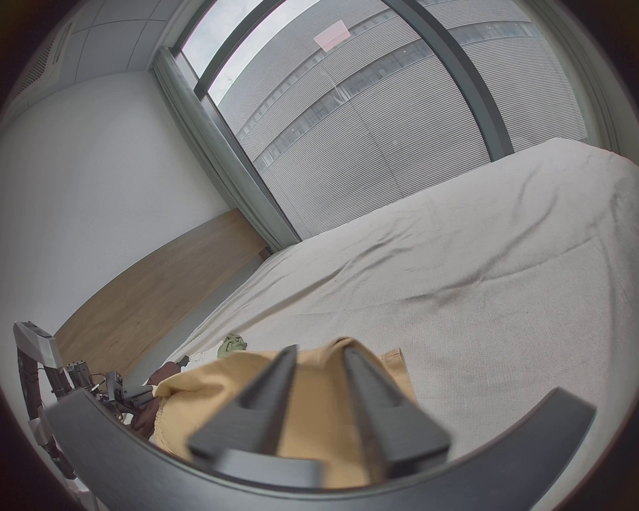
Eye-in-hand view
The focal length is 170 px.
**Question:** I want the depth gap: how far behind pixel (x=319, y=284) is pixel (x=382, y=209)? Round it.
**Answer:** 32 cm.

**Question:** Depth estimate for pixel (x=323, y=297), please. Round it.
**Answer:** 40 cm.

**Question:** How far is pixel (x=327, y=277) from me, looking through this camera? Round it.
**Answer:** 47 cm.

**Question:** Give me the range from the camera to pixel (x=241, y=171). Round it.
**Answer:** 104 cm.

